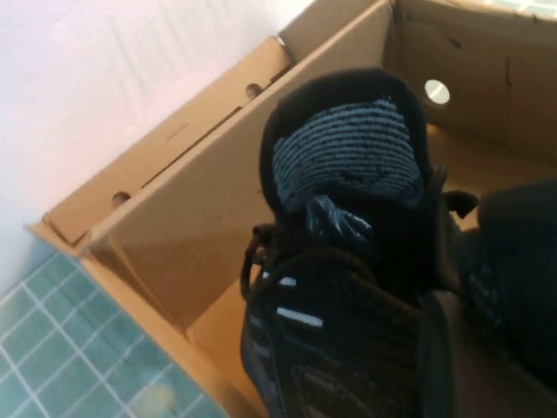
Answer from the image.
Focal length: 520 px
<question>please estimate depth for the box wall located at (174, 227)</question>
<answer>~37.4 centimetres</answer>
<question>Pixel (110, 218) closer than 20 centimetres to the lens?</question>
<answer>no</answer>
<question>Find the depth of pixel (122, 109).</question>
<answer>~49.3 centimetres</answer>
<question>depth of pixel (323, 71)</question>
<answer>~41.5 centimetres</answer>
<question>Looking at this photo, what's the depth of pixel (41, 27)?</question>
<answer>~40.8 centimetres</answer>
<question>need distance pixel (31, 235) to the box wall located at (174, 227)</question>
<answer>~19.8 centimetres</answer>
